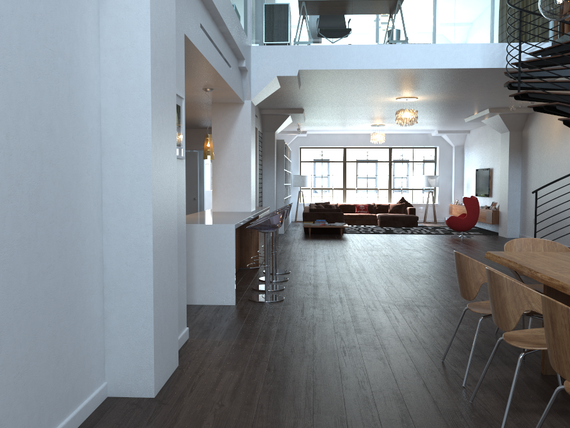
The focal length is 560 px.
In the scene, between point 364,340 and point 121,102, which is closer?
point 121,102

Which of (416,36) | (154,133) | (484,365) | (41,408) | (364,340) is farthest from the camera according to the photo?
(416,36)

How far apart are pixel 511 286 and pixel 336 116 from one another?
11587 mm

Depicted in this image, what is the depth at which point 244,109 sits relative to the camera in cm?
842

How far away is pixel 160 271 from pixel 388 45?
19.8ft

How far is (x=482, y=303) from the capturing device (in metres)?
3.93

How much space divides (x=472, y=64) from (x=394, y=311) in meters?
4.39

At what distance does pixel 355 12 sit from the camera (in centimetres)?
830

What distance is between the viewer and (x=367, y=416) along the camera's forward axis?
10.1 feet

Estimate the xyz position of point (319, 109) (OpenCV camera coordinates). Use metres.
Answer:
(0.80, -2.40, 12.86)

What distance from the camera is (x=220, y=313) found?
5.56 metres

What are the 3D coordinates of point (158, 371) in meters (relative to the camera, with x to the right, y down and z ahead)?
(-0.78, 0.97, 3.44)

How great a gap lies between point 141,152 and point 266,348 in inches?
75.6

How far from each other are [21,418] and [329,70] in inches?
273

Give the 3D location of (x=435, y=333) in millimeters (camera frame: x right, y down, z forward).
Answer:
(1301, 1033, 4807)

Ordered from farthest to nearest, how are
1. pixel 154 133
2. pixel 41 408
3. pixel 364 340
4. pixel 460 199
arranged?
pixel 460 199 → pixel 364 340 → pixel 154 133 → pixel 41 408

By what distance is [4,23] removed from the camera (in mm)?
2257

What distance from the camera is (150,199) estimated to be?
3.29 m

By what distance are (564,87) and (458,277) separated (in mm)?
3784

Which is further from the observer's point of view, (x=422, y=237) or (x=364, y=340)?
(x=422, y=237)

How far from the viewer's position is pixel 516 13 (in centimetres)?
818

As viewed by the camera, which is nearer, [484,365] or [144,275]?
[144,275]

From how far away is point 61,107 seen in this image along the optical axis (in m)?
2.77
